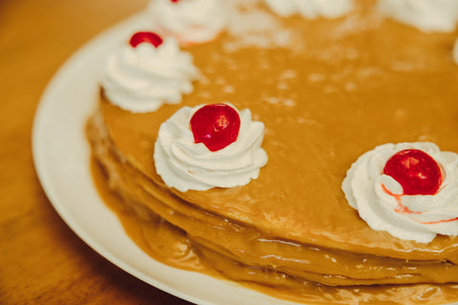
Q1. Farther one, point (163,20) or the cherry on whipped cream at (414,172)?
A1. Point (163,20)

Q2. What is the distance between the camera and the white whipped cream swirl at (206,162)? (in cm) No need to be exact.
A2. 28 cm

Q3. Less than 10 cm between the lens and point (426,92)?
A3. No

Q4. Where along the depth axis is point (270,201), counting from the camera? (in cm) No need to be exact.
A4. 28 cm

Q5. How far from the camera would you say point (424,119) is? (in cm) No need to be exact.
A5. 32 cm

